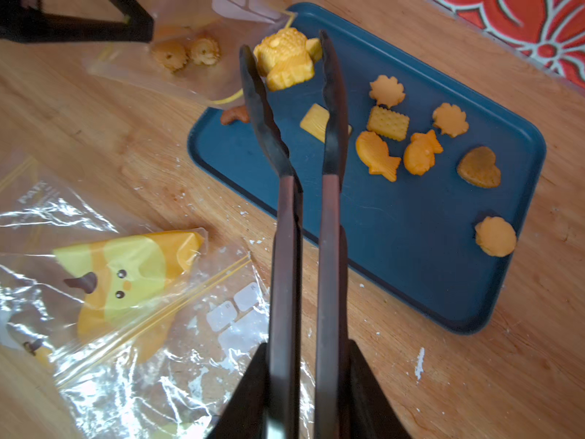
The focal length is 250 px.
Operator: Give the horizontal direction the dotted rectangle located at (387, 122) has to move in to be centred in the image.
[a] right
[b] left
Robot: b
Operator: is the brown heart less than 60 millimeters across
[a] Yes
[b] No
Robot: a
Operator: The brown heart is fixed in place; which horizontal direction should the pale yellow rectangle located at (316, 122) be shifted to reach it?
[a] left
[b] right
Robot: b
